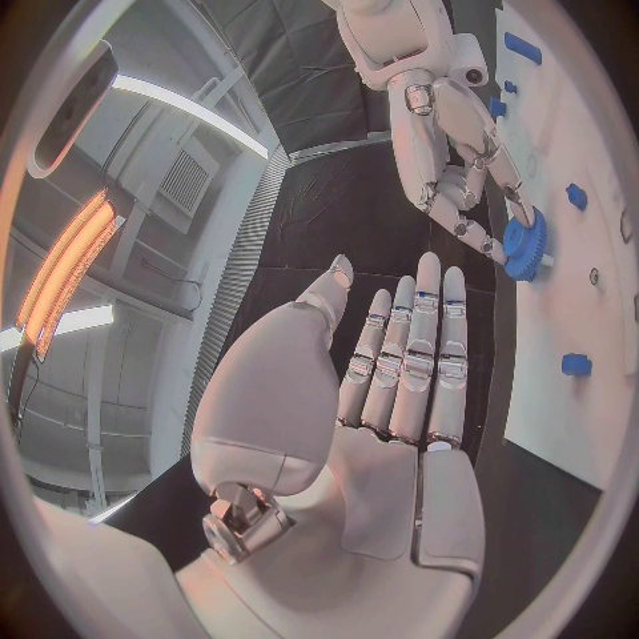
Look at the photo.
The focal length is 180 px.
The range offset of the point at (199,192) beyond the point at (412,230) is 0.80 m.
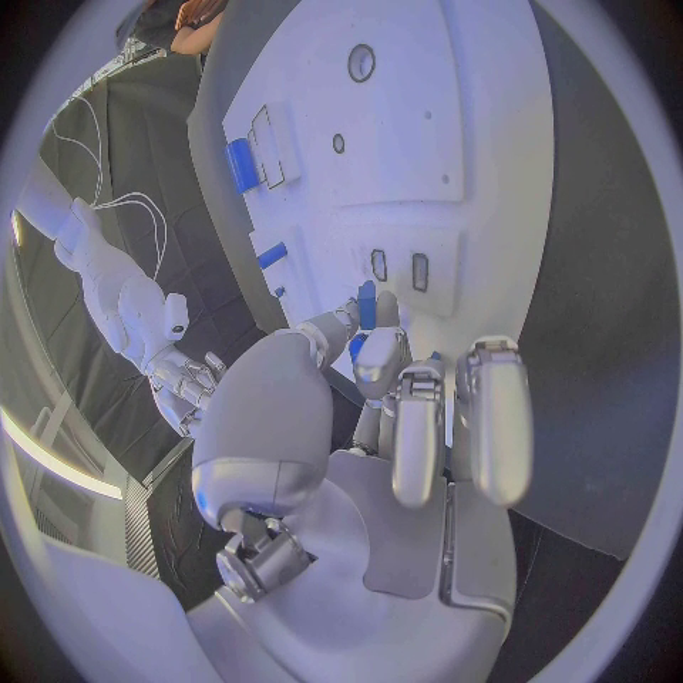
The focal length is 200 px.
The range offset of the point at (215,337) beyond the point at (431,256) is 0.88 m.
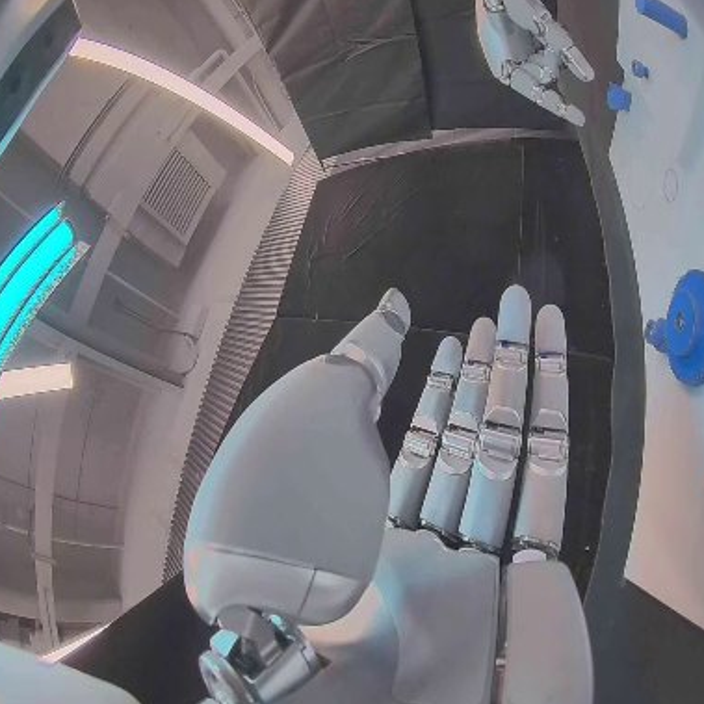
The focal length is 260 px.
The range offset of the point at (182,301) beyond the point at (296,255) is 0.52 m.
